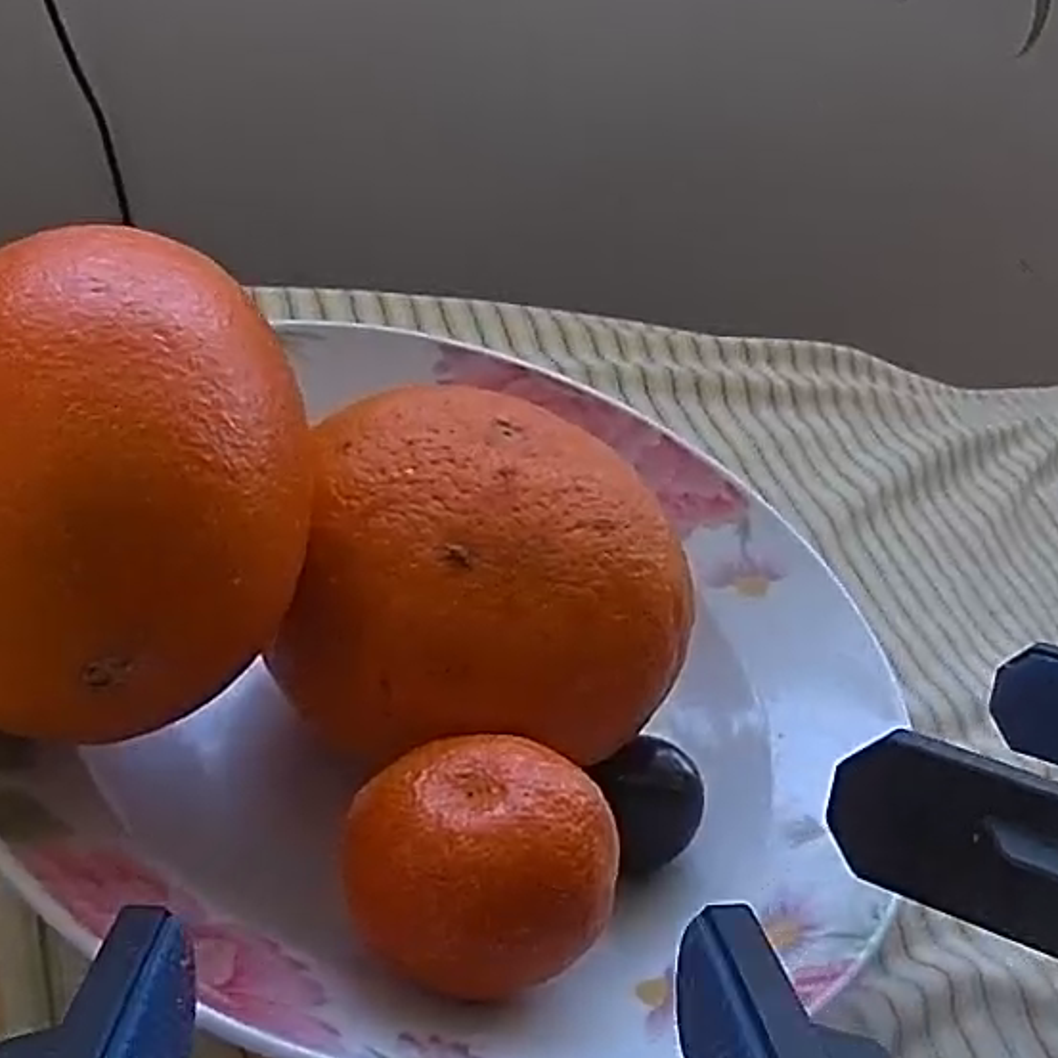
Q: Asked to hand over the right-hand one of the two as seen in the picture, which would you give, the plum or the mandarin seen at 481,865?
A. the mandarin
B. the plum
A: B
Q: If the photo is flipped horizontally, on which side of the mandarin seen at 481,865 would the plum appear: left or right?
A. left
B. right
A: A
